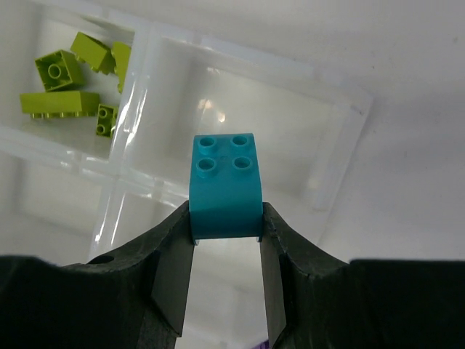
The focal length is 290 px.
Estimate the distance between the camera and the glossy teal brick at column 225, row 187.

13.2 centimeters

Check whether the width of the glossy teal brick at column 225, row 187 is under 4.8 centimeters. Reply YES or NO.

YES

